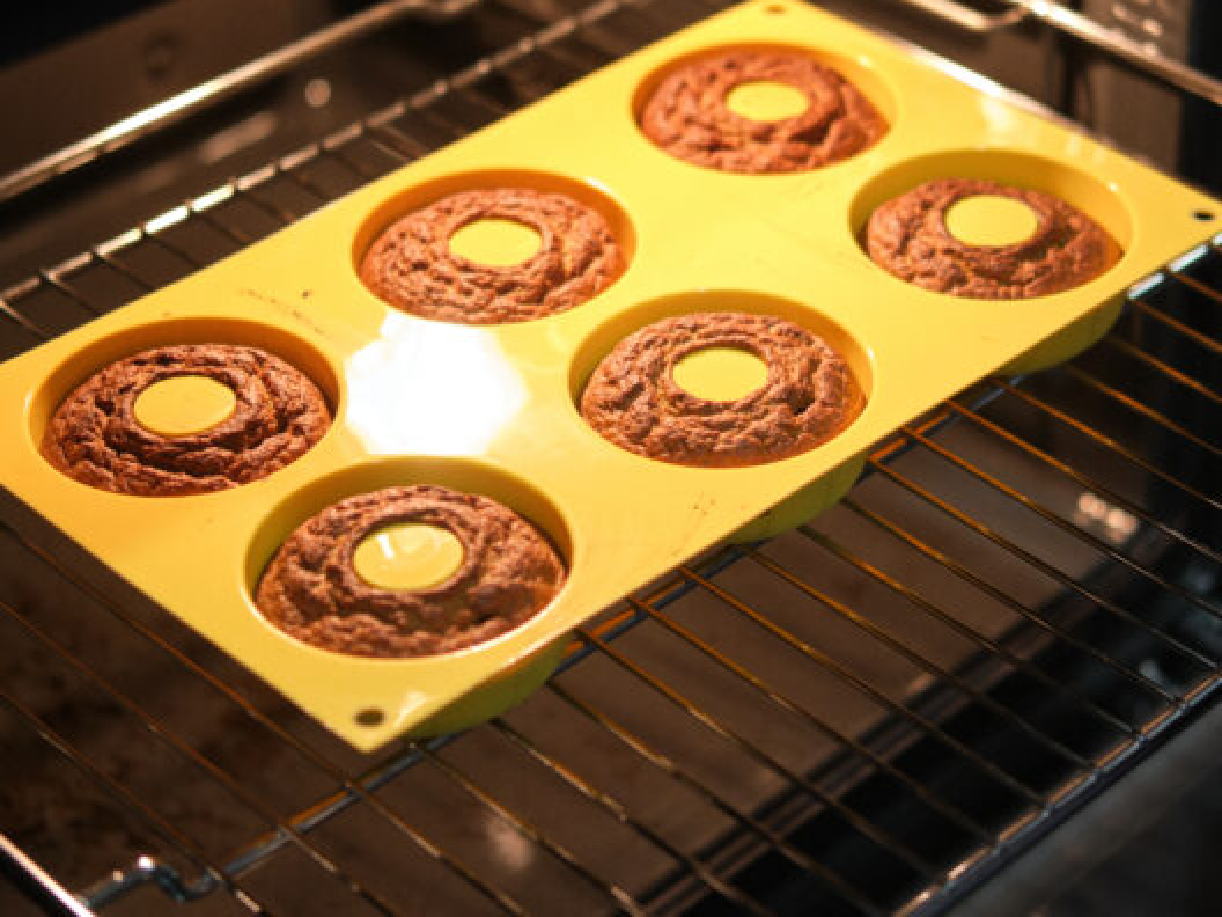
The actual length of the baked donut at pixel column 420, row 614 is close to 71 millimetres.
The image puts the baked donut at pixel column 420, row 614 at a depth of 720 millimetres.
